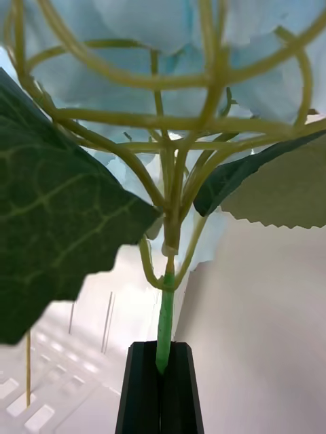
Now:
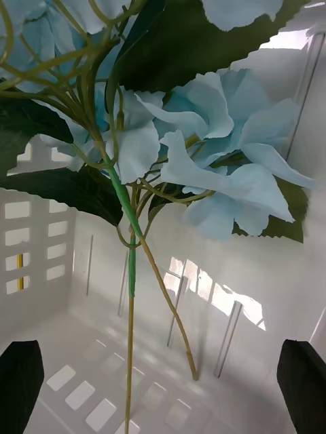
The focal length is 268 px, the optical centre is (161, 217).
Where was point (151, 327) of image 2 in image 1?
[57, 319]
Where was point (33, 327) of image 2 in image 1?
out of view
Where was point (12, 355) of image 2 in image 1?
on the gripper
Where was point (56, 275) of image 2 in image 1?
out of view
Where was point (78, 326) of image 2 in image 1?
out of view
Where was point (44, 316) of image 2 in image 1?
out of view
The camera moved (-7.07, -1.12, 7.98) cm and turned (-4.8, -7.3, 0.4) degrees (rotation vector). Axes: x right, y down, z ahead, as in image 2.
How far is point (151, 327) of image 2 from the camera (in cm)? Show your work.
Same point in image 1: (57, 319)
Lens distortion: small
With the camera's turn undone = (57, 319) rotated by (4.8, 7.3, -0.4) degrees = (97, 291)
Disparity in x = 97 - 151 = -54 px
Pixels from centre = 97 - 161 = -64 px
Depth = (focal length * move right - pixels from centre * move ahead) / disparity = (268 * (-7.07) - (-64) * 7.98) / (-54) = (-1894.76 - (-510.72)) / (-54) = -1384.04 / (-54) = 25.6 cm
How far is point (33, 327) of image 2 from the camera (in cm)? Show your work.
Same point in image 1: out of view, so can't triangulate
Depth by eye ≈ 28.6 cm
